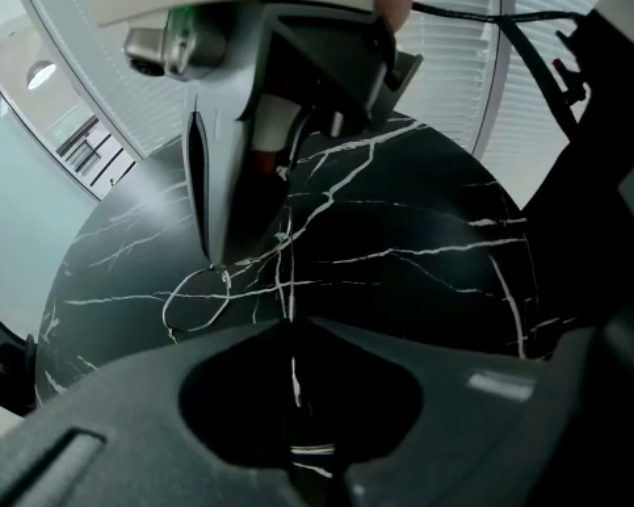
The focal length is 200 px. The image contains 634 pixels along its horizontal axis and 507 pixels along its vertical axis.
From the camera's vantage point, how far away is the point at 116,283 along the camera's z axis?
7.37 inches

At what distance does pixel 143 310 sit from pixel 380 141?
0.33 metres

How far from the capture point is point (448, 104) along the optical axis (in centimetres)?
38.9

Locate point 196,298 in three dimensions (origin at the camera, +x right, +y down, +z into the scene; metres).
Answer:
(-0.107, 0.044, 0.159)

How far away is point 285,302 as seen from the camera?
0.491 feet

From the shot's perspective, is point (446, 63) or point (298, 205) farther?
point (446, 63)

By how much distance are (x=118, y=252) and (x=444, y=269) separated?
1.286 feet

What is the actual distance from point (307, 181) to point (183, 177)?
0.21 metres

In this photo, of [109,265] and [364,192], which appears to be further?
[109,265]

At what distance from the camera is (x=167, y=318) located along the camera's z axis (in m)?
0.15

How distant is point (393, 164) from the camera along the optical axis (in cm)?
19.3

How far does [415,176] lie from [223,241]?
184mm

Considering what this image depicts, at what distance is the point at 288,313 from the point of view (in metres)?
0.15

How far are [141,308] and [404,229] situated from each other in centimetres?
27.1

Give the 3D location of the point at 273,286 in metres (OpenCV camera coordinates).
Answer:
(-0.034, 0.027, 0.156)

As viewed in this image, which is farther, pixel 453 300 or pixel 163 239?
pixel 163 239

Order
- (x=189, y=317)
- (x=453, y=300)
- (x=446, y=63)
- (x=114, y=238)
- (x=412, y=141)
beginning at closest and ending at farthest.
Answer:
(x=453, y=300) → (x=189, y=317) → (x=412, y=141) → (x=114, y=238) → (x=446, y=63)

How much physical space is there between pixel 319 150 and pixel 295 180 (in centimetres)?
5.7

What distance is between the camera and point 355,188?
0.616ft

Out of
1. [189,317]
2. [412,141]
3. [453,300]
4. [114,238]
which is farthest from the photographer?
[114,238]

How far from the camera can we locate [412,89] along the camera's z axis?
373mm

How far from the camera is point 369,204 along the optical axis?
0.18 metres

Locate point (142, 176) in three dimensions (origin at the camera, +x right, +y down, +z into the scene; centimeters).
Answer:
(-36.4, -15.1, 30.0)
